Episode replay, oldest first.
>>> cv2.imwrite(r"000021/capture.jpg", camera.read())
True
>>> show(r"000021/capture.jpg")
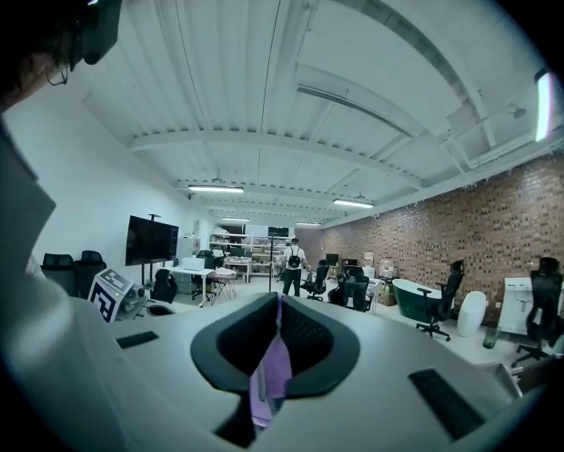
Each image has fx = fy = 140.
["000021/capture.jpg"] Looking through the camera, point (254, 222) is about 16 feet away.
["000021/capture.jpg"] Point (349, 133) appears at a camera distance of 5 feet.
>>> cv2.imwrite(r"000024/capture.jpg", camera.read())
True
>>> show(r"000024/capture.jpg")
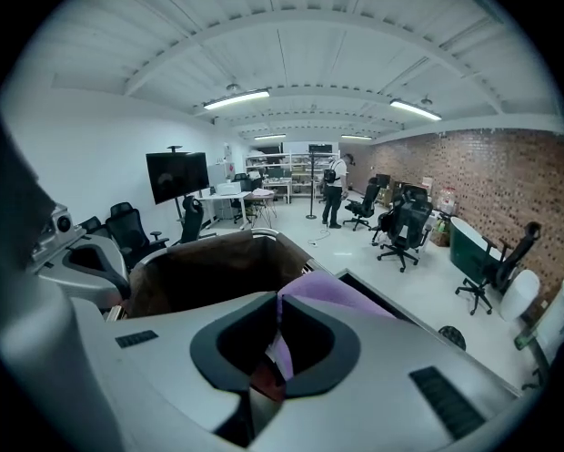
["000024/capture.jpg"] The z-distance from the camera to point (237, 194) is 10 feet.
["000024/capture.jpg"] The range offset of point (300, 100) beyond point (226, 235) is 7 feet.
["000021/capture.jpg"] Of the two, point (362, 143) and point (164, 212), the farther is point (164, 212).
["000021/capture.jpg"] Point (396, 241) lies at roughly 10 feet from the camera.
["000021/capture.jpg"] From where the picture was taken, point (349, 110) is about 4 feet away.
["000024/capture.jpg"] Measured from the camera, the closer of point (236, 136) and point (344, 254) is point (344, 254).
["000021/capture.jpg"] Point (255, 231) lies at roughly 16 feet from the camera.
